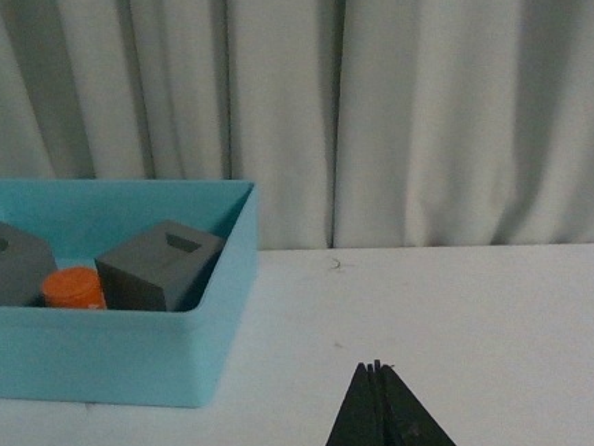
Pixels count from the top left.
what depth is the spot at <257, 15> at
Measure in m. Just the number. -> 0.512
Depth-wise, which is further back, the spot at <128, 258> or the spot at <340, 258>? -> spot at <340, 258>
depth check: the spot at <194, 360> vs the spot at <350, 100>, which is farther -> spot at <350, 100>
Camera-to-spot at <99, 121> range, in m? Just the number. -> 0.574
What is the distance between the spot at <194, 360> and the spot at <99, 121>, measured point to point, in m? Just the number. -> 0.298
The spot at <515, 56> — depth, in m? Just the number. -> 0.541
